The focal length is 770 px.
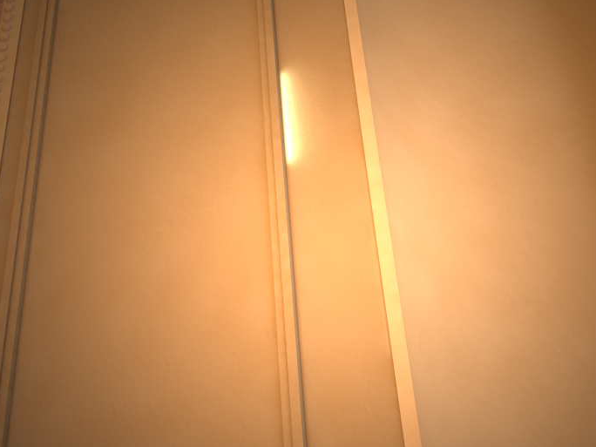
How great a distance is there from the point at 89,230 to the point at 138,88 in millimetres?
419

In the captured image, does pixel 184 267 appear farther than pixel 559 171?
No

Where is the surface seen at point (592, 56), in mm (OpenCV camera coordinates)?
(757, -429, 1973)

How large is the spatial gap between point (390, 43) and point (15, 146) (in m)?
1.00

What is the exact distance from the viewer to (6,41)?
88.6 inches

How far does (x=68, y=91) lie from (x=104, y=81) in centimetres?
11

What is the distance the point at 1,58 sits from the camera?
2207 mm

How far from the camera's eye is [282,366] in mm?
1482

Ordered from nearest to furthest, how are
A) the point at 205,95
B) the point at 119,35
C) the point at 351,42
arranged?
the point at 351,42, the point at 205,95, the point at 119,35

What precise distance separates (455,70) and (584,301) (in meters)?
0.70

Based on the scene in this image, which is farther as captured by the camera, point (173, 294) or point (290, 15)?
point (290, 15)

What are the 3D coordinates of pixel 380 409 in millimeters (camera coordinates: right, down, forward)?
(148, 335, 1372)

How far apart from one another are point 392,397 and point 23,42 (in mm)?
1531

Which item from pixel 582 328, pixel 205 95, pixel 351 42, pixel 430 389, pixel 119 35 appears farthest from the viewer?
pixel 119 35

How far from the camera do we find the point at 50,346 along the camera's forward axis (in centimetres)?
171

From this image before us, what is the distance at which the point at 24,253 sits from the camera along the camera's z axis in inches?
72.5

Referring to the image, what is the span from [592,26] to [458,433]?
46.5 inches

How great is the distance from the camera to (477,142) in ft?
6.22

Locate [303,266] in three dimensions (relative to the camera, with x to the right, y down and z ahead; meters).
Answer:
(0.01, 0.09, 1.59)

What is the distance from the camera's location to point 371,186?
5.23ft

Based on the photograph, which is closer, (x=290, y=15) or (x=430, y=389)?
(x=430, y=389)

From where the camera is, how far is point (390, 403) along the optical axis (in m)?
1.37

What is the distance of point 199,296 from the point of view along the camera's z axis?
1.66m
